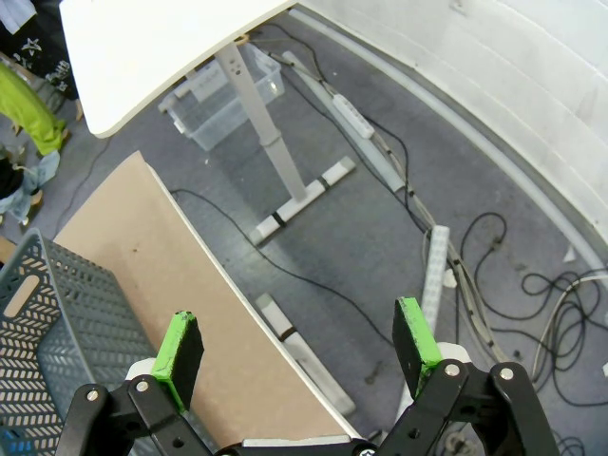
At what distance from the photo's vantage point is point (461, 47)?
102.4 centimetres

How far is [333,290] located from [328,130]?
68.6cm

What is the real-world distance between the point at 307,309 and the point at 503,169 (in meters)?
0.955

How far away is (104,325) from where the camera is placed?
287mm

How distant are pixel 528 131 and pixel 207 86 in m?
1.493

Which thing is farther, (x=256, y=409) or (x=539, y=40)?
(x=539, y=40)

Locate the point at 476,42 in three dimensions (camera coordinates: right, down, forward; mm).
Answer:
(583, -657, 939)

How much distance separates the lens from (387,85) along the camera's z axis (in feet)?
4.806

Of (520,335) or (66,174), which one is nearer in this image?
(520,335)

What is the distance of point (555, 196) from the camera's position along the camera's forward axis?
107.8 centimetres

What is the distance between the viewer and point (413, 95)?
1420mm

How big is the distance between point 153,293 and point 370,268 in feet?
3.167

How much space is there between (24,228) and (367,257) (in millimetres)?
2113

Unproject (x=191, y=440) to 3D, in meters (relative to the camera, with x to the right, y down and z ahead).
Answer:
(-0.027, 0.050, 0.072)

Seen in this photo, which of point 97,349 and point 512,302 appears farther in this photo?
point 512,302

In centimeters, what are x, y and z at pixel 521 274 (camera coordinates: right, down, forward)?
(79.1, 13.6, 108.7)

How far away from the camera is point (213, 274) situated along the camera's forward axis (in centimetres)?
35.8

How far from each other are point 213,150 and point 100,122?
3.572ft

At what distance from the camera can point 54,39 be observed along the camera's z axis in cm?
126.9

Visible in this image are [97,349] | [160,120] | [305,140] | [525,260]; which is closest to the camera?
[97,349]

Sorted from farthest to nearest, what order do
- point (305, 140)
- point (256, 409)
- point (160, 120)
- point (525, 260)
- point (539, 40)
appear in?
point (160, 120) → point (305, 140) → point (525, 260) → point (539, 40) → point (256, 409)

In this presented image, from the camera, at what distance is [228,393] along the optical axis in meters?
0.313

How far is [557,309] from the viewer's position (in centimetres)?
100.5
